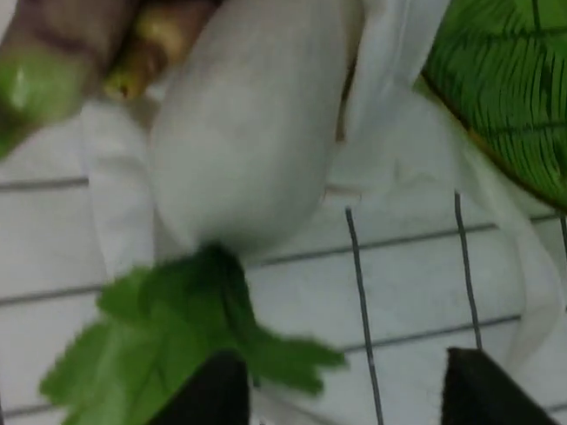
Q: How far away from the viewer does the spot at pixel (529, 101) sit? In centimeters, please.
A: 32.6 cm.
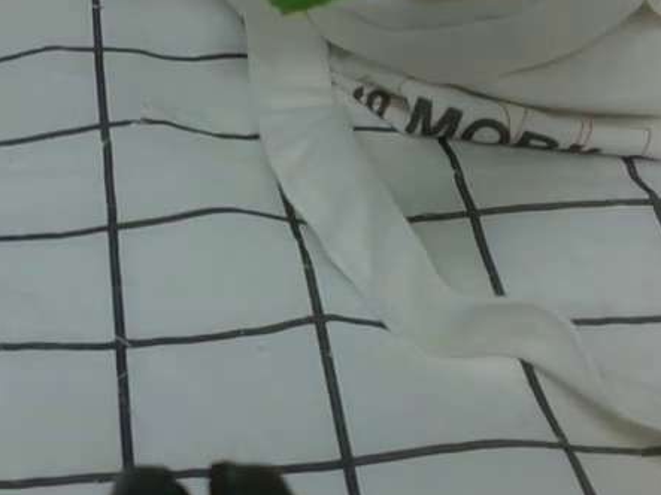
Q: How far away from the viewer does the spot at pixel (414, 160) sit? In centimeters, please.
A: 37.6 cm.
